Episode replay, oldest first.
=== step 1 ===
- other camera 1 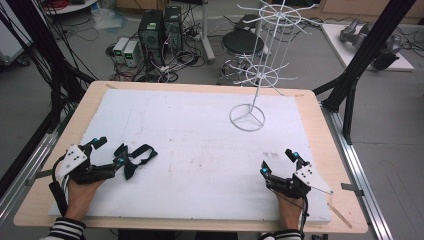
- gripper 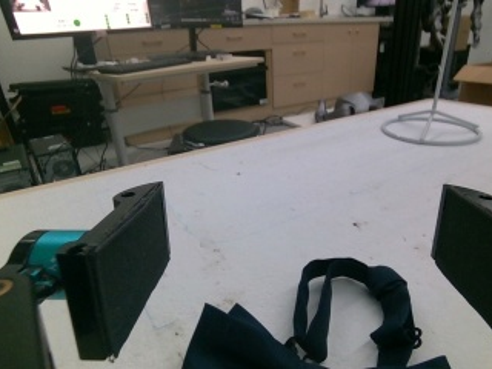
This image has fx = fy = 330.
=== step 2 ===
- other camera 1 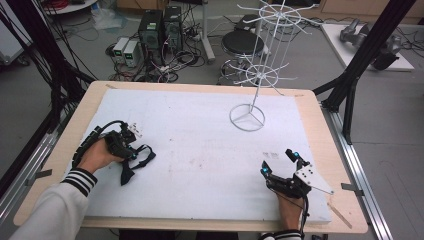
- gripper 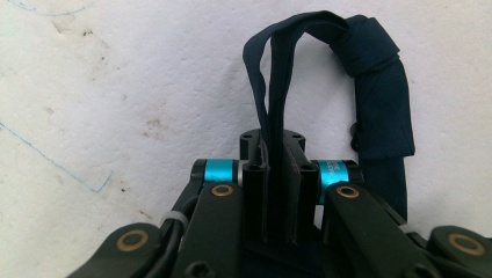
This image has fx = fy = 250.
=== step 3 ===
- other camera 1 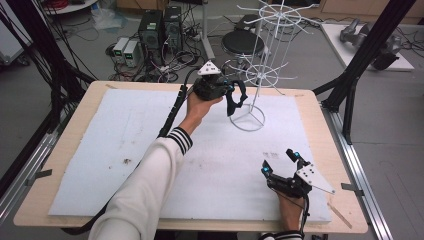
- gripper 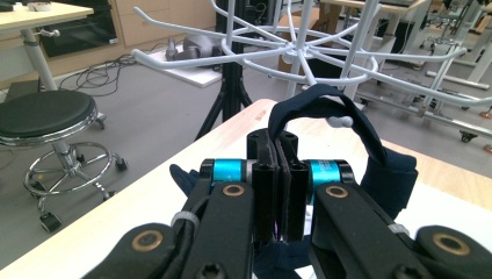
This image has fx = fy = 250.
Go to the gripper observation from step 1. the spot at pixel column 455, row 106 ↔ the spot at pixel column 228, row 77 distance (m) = 2.32
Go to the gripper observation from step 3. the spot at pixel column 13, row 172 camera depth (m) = 1.18
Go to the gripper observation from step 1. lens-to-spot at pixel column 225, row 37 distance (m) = 2.61
